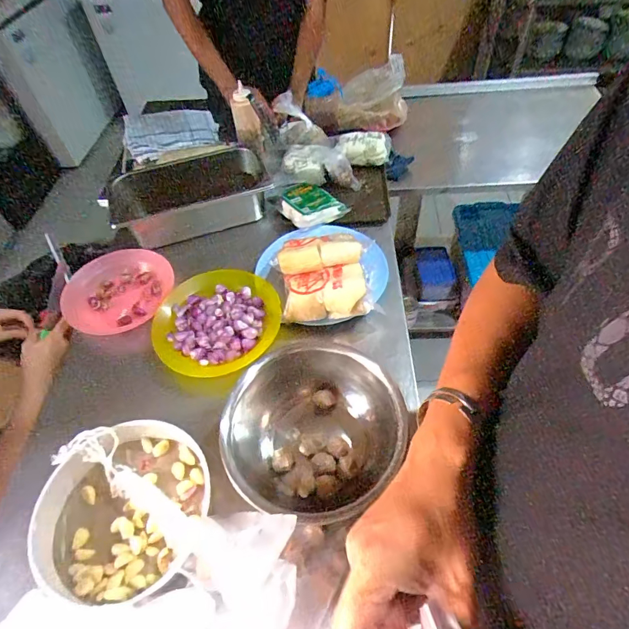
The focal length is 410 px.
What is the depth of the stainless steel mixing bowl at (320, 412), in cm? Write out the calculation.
Edge pixels: (219, 432), (411, 432)
Real size ≈ 26.5 cm
Size in pixels = 411 − 219 = 192 px
Distance = focal length × real size ÷ size in pixels = 410 × 26.5 ÷ 192 = 56.6 cm
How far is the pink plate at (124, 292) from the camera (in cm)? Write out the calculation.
Edge pixels: (62, 290), (172, 289)
Real size ≈ 20.8 cm
Size in pixels = √((172 − 62)² + (290 − 289)²) = 110 px
Distance = focal length × real size ÷ size in pixels = 410 × 20.8 ÷ 110 = 77.5 cm
